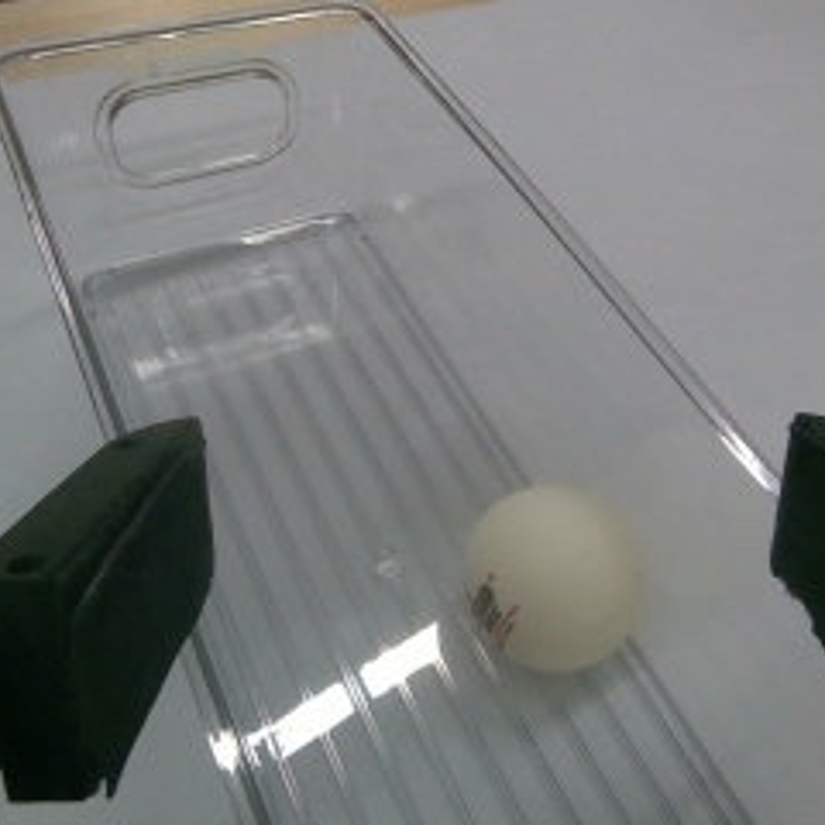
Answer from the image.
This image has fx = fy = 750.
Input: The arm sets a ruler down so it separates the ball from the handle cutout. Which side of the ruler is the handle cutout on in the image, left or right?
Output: Left
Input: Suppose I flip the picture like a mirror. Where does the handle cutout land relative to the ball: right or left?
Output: Right
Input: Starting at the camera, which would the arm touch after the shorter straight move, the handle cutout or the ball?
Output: The ball
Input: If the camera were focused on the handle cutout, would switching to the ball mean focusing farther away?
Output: No
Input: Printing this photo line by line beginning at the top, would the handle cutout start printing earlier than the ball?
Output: Yes
